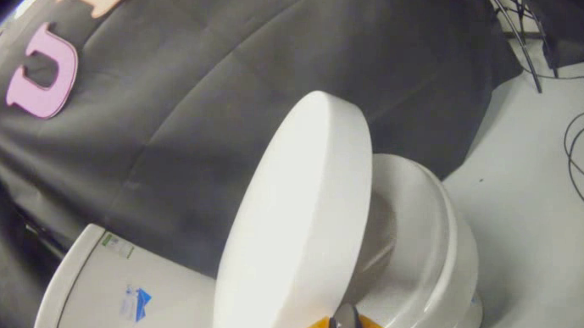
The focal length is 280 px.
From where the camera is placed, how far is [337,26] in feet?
1.927

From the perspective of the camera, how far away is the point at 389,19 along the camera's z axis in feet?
1.902

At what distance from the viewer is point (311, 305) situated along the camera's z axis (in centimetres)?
12.2

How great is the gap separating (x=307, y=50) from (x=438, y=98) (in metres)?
0.387

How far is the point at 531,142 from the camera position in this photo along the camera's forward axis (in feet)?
1.976

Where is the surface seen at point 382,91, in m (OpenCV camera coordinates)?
(0.220, -0.222, 0.667)

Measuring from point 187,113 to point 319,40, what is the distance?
36.9 cm

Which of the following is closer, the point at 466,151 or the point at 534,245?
the point at 534,245

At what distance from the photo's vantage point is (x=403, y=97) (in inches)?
26.66

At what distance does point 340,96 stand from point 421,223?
491 mm

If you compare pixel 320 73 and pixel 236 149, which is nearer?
pixel 320 73

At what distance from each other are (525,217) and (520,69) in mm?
746

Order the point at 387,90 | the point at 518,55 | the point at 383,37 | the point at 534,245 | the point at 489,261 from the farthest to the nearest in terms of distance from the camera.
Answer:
the point at 518,55
the point at 387,90
the point at 383,37
the point at 489,261
the point at 534,245

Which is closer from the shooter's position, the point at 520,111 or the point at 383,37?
the point at 383,37

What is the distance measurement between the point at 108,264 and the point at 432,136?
875 millimetres

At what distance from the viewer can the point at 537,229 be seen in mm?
438

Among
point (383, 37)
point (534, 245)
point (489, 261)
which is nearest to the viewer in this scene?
point (534, 245)

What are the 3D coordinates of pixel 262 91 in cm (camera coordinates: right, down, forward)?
(-7.6, -20.1, 65.3)

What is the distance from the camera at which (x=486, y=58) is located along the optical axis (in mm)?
684

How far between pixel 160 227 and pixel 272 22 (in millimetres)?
727

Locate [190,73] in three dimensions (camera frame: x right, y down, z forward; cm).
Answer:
(-25.1, -26.0, 61.6)

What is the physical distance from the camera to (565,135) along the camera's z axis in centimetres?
50.7

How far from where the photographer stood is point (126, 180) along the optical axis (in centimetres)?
71.6
